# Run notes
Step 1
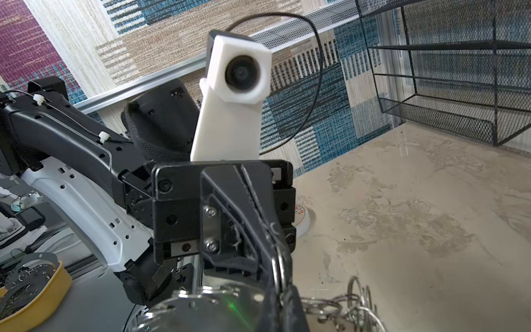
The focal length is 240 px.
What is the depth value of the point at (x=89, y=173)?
0.296 m

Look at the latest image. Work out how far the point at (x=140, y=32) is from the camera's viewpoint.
0.610 m

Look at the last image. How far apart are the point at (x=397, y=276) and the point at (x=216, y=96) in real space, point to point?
0.381 m

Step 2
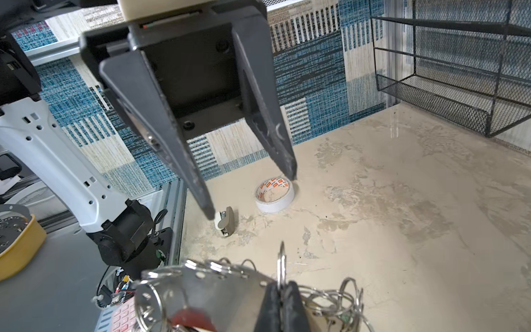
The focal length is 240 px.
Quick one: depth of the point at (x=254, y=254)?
0.458 m

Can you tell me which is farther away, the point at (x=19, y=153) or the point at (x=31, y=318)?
the point at (x=31, y=318)

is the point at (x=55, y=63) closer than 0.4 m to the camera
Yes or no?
no

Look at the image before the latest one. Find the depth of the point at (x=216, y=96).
0.155 m

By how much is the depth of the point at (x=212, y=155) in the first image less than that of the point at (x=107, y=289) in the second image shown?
0.322 m

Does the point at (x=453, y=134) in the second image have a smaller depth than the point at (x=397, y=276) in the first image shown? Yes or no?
no

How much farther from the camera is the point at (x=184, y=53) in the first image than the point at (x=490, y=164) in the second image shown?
0.194 m

